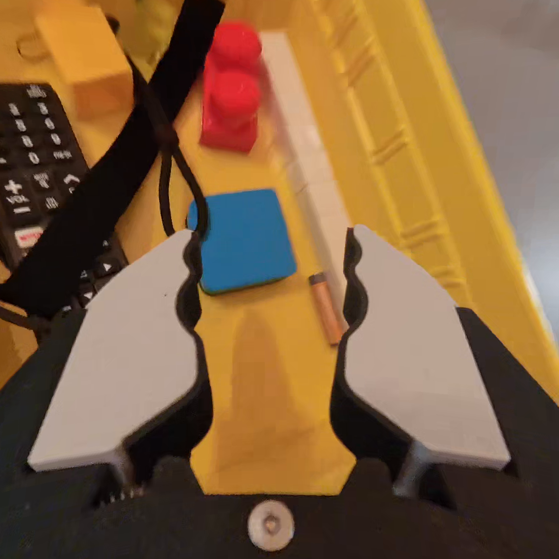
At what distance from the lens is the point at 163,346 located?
82 millimetres

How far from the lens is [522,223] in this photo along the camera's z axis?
0.30 m

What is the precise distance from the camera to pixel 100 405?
0.233ft

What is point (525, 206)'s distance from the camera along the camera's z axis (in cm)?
30.5

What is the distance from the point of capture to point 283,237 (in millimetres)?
206

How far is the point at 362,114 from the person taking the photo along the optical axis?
20.0 centimetres

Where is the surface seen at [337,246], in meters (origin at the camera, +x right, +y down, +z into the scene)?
(0.033, -0.020, 0.219)

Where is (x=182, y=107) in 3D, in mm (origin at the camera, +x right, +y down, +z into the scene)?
(-58, -103, 224)

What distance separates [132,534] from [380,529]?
0.03m

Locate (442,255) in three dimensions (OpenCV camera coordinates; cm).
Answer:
(7.5, -1.2, 17.6)

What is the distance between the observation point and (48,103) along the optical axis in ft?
0.60

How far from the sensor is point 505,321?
0.516 feet

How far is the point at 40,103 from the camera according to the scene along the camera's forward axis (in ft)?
0.59

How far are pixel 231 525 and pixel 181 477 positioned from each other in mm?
12
